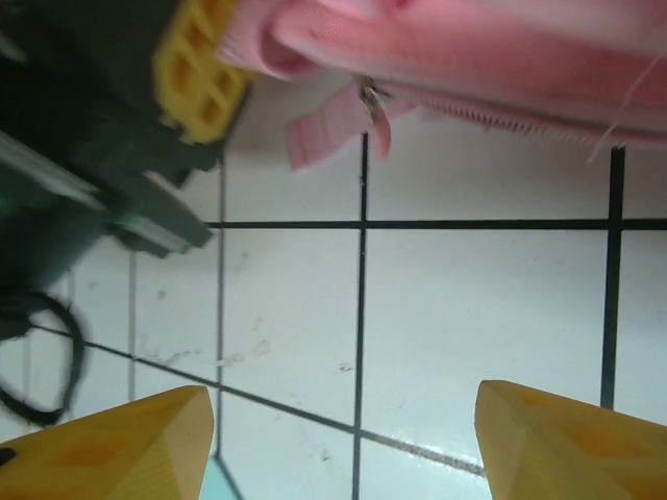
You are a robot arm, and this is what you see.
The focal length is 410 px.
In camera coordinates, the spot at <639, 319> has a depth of 13.6 cm.
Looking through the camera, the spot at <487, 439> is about 8.4 cm away.
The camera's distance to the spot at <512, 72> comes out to 10.4 cm.
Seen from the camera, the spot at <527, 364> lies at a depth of 15.5 cm.
